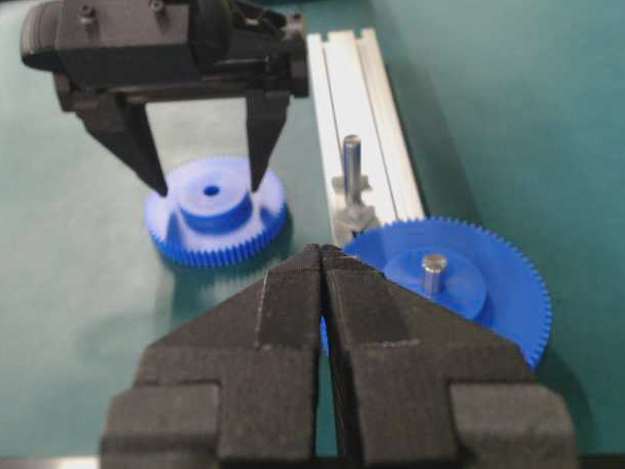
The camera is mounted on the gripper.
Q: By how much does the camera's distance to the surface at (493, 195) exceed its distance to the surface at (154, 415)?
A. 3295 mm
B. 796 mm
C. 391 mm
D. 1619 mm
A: C.
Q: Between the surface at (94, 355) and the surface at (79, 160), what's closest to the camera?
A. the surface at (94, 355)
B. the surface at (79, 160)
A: A.
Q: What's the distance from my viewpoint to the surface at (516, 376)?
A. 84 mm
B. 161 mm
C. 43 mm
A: A.
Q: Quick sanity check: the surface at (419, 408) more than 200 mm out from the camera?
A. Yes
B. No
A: B.
